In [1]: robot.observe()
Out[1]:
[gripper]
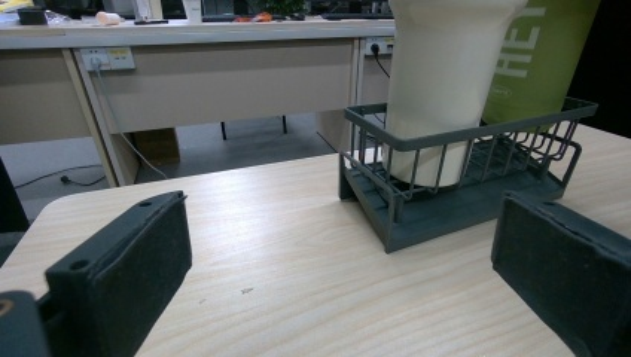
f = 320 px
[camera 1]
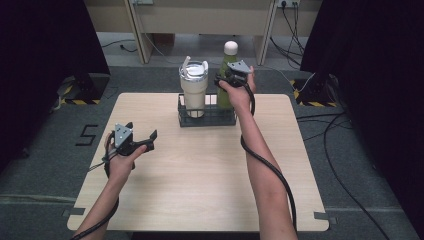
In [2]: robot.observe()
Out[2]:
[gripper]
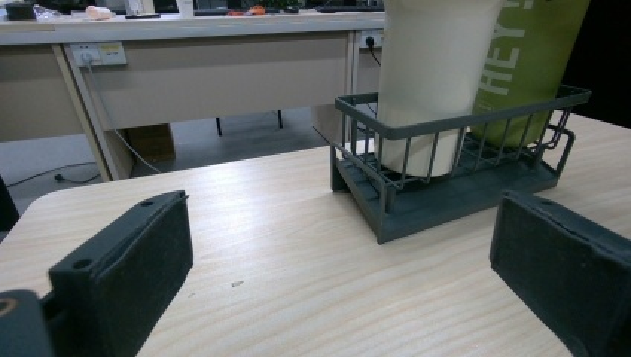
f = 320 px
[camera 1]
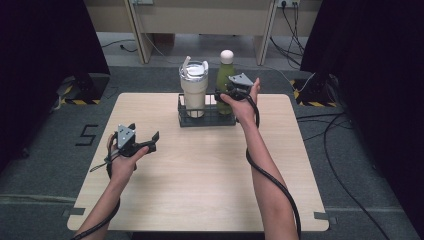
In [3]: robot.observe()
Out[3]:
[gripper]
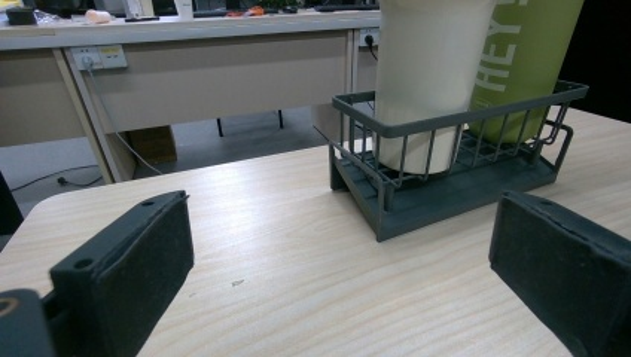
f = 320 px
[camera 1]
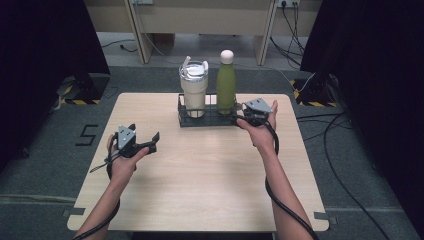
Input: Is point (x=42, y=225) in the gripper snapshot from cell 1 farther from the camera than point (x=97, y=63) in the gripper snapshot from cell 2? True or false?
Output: false
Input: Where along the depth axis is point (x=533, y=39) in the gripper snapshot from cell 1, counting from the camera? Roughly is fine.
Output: approx. 0.3 m
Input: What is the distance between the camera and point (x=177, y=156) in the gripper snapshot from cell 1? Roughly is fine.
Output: approx. 1.8 m
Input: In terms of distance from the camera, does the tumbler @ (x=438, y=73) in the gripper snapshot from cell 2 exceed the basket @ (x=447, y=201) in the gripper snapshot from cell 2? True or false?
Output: false
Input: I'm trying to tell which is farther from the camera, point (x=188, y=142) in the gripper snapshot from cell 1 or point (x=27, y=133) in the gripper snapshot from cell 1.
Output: point (x=188, y=142) in the gripper snapshot from cell 1
